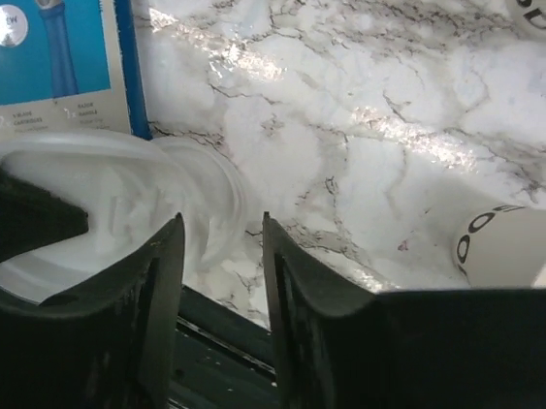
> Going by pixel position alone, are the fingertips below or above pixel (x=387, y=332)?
above
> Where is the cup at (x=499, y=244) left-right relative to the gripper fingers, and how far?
right by 0.151 m
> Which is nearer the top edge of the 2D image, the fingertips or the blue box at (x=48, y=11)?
the blue box at (x=48, y=11)
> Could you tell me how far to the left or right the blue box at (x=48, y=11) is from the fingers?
left by 0.124 m
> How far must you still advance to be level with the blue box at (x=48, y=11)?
roughly 0.177 m
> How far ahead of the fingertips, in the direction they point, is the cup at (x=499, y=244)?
roughly 0.024 m
